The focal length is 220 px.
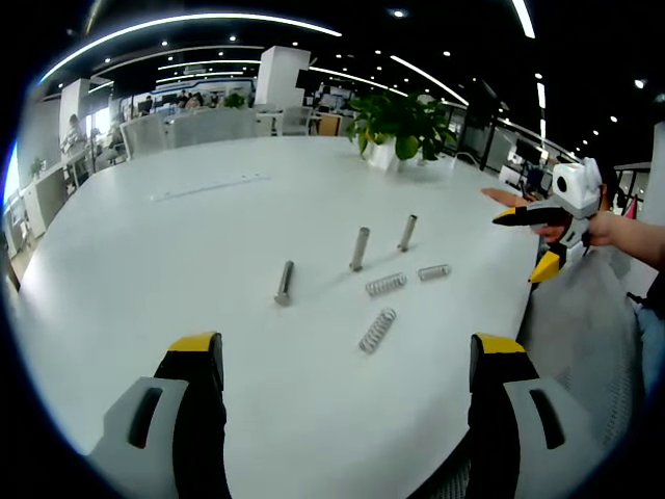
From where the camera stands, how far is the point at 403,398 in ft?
0.48

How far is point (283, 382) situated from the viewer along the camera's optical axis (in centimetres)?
14.9

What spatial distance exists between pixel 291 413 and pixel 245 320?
100 millimetres

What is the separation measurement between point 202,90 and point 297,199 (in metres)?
6.38

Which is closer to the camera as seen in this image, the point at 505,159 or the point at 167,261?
the point at 167,261

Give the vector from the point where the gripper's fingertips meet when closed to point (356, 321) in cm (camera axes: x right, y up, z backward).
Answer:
(1.3, -2.1, -9.8)

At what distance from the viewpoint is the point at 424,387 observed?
15.7cm

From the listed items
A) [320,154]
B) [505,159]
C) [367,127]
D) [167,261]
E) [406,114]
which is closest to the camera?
[167,261]

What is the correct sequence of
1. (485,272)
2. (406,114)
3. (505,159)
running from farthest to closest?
(505,159) > (406,114) > (485,272)

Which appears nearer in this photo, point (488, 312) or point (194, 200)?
point (488, 312)

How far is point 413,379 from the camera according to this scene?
0.16 m

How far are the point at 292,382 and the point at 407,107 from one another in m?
0.70

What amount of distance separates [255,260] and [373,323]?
162mm

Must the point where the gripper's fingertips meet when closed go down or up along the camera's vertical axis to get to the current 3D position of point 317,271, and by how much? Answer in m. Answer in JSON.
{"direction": "up", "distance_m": 0.024}

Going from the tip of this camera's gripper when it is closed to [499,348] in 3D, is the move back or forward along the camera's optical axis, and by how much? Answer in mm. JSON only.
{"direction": "back", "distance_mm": 41}

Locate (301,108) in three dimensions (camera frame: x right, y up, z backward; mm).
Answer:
(-574, 1981, -2777)

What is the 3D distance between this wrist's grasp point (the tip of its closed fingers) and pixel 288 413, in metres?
0.09

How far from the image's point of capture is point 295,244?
30.4 cm

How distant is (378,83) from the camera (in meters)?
5.05

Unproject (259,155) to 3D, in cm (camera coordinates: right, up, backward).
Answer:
(-28.1, 30.2, -68.0)

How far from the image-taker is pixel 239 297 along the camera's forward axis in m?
0.21

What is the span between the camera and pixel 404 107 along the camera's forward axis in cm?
55.6

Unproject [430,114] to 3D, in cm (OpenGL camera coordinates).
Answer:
(27.4, 39.1, -54.9)

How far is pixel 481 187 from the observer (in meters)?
0.88

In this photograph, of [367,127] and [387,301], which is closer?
[387,301]

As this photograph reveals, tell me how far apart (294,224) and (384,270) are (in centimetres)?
16.0

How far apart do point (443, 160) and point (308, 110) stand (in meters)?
2.43
